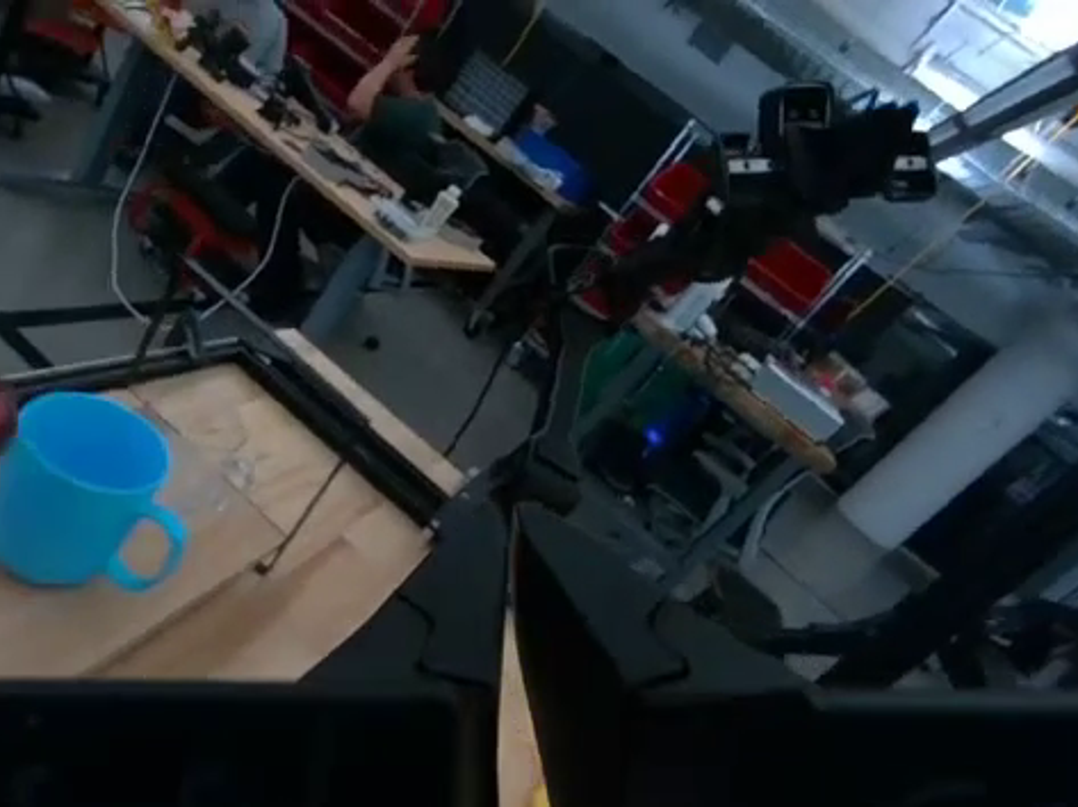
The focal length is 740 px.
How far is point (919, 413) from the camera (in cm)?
483.0
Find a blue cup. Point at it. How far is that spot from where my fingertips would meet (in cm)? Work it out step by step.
Where the fingertips would meet: at (511, 547), depth ≈ 11.0 cm
Blue cup: at (115, 470), depth ≈ 47.0 cm
Forward = object depth - fingertip depth = 47.0 - 11.0 = 36.0 cm
Right of the fingertips ≈ -22.0 cm
Down from the fingertips ≈ 1.4 cm
Total distance = √(forward² + right² + down²) = √(36.0² + (-22.0)² + 1.4²) = 42.2 cm
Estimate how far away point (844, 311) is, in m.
4.811
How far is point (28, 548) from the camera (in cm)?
42.8
